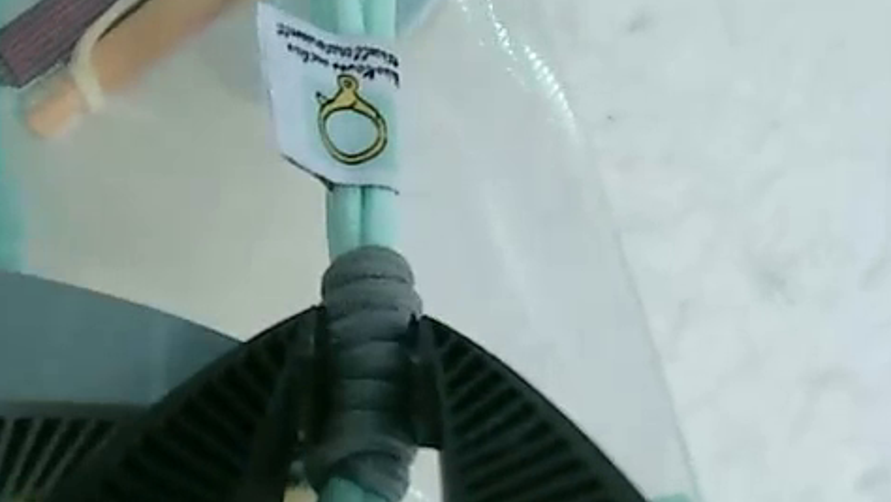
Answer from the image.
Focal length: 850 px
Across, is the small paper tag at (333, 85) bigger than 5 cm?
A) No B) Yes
A) No
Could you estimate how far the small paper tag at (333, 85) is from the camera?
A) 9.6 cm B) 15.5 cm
B) 15.5 cm
